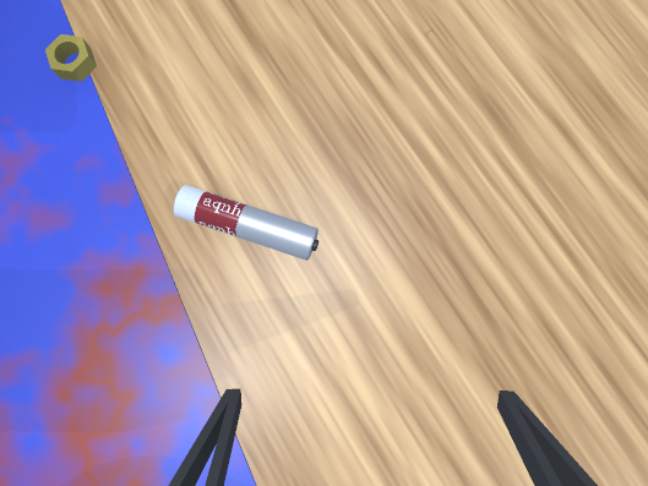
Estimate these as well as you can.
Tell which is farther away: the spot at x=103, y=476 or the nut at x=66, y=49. nut at x=66, y=49
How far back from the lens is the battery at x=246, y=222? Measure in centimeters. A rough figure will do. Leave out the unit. 15
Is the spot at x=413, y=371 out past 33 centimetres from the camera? no
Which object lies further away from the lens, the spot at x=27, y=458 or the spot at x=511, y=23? spot at x=511, y=23
